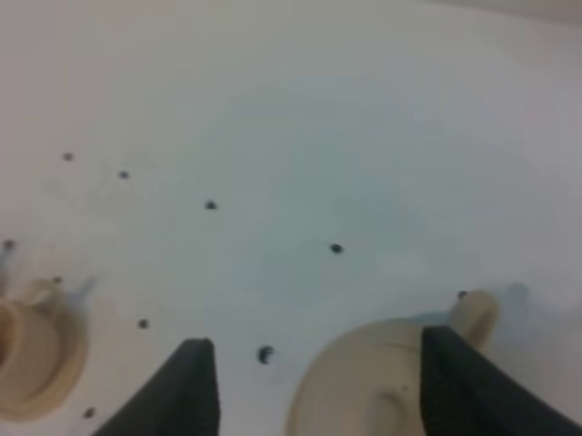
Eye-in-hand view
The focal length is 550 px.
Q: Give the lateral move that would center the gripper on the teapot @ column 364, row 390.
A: Something like 0.027 meters right.
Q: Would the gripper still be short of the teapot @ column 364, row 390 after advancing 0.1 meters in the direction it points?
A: No.
